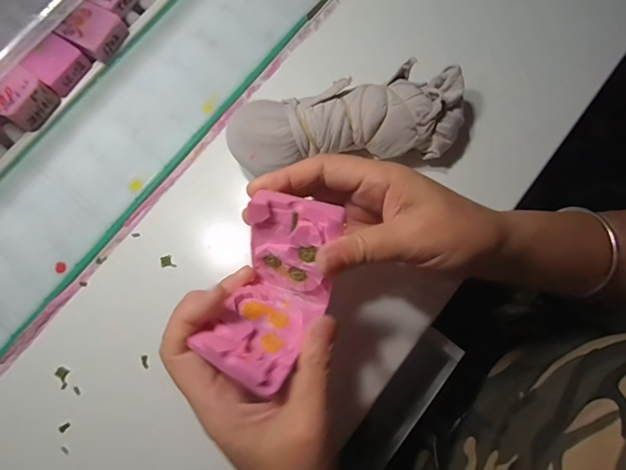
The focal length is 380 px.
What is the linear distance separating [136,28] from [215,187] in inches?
7.42

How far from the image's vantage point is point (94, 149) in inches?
13.90

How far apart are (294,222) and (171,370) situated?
101mm

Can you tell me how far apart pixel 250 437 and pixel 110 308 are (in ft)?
0.680

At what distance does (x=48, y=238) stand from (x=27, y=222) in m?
0.025

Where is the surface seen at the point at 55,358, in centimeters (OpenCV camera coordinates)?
(-21.6, 10.4, 32.2)

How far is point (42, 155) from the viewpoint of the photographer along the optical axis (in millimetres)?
356

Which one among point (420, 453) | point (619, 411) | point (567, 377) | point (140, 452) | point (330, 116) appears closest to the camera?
point (619, 411)

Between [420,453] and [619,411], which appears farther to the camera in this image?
[420,453]

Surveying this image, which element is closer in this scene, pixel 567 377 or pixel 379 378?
pixel 567 377

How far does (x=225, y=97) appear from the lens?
0.359 meters

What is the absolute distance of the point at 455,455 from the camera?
330 mm

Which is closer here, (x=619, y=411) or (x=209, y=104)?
(x=619, y=411)

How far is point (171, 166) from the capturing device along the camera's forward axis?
349 mm

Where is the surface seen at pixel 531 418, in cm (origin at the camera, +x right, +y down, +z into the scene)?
(14.7, 12.3, 25.7)

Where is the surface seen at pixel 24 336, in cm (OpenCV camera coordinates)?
(-24.7, 8.7, 32.8)

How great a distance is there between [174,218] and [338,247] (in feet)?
0.673

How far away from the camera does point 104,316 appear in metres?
0.336

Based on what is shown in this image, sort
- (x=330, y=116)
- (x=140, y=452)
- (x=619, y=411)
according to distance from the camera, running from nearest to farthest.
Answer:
(x=619, y=411), (x=330, y=116), (x=140, y=452)

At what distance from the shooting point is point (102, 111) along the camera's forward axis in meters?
0.357

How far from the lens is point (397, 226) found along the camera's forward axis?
0.687 ft

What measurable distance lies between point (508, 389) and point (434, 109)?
0.788 feet

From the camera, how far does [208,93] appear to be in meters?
0.359
